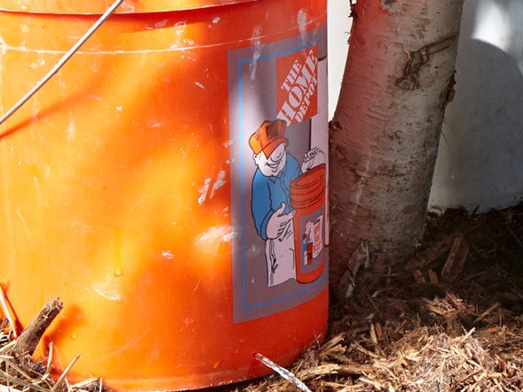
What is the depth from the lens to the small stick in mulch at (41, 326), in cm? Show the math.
Opposite edges: (57, 297), (20, 354)
Real size parallel to the image plane ≈ 5.0 cm
Size in pixels = sqrt((57 - 20)^2 + (354 - 297)^2) = 68 px
Focal length ≈ 2870 px
Distance = focal length * real size / size in pixels = 2870 * 5.0 / 68 = 211.0 cm
